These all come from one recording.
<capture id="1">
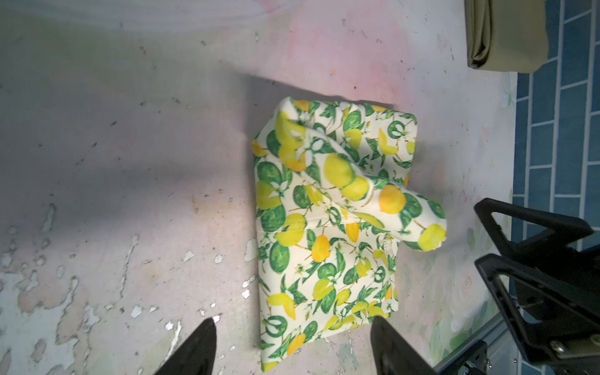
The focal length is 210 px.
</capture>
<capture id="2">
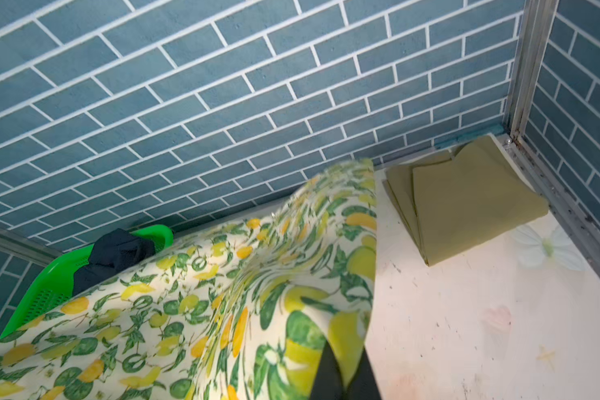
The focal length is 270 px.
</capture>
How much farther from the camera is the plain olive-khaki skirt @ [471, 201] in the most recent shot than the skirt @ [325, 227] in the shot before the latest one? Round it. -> 31 centimeters.
